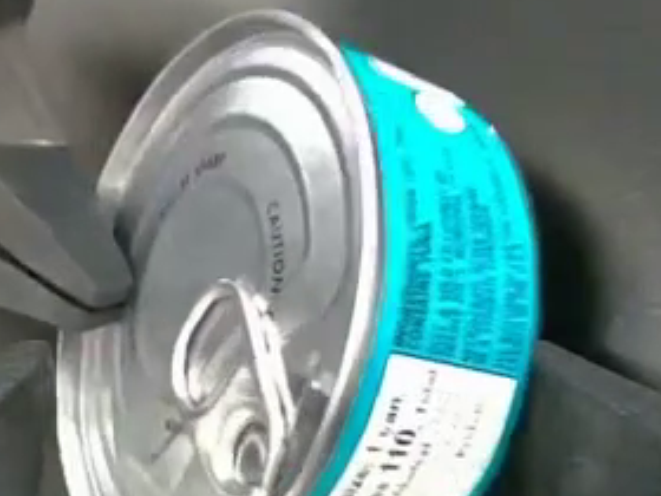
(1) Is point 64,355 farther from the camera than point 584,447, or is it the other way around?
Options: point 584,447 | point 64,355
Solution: point 64,355
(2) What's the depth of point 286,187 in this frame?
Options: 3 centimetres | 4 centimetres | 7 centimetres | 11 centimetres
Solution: 11 centimetres
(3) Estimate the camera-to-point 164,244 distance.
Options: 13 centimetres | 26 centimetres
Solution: 13 centimetres
